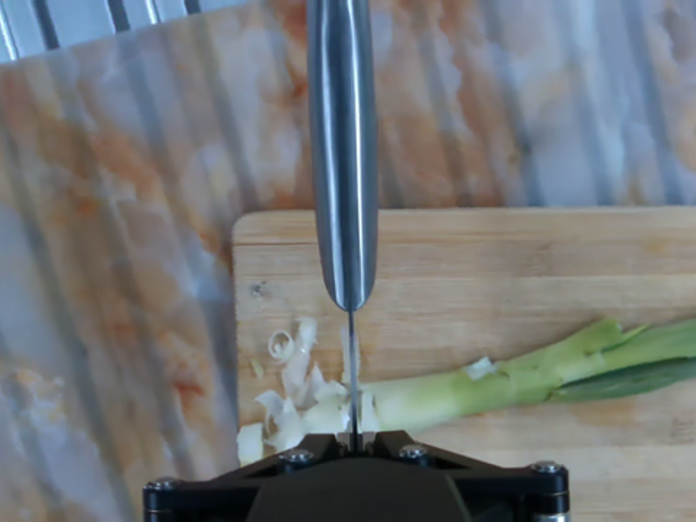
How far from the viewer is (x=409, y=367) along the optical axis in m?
0.37

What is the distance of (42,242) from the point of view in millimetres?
376

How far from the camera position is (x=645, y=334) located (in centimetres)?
36.6

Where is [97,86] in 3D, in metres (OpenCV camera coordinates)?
(-0.139, -0.097, 0.370)

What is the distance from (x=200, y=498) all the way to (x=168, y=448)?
0.951 ft

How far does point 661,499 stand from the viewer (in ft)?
1.26

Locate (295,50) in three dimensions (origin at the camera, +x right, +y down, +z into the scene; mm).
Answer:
(-30, -119, 372)

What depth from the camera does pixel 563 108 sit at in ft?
1.25

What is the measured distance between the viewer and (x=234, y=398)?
389 mm

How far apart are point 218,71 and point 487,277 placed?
191 mm

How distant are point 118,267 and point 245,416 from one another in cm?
11.2

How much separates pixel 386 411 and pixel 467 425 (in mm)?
53

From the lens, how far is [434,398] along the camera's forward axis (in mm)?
364

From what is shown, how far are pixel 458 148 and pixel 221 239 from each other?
14.8cm

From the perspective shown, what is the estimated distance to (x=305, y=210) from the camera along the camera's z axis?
0.37m

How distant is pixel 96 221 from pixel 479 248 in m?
0.22

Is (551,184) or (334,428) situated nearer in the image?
(334,428)

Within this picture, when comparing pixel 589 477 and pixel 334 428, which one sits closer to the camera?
pixel 334 428

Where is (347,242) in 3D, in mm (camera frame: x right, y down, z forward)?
(0, -5, 163)

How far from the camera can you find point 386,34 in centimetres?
37.3
